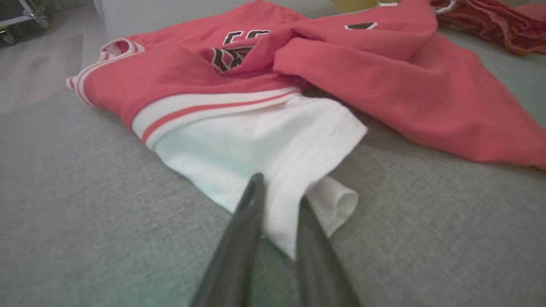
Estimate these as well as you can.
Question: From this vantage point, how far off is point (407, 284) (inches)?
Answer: Roughly 3.0 inches.

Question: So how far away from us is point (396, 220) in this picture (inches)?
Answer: Roughly 3.6 inches.

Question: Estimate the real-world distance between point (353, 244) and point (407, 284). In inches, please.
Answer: Roughly 0.9 inches.

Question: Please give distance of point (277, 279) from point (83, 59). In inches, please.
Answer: Roughly 64.5 inches.

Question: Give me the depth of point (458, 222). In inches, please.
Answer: Roughly 3.6 inches.

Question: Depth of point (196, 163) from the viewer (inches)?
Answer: Roughly 4.3 inches.

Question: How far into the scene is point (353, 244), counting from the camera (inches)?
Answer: Roughly 3.3 inches.

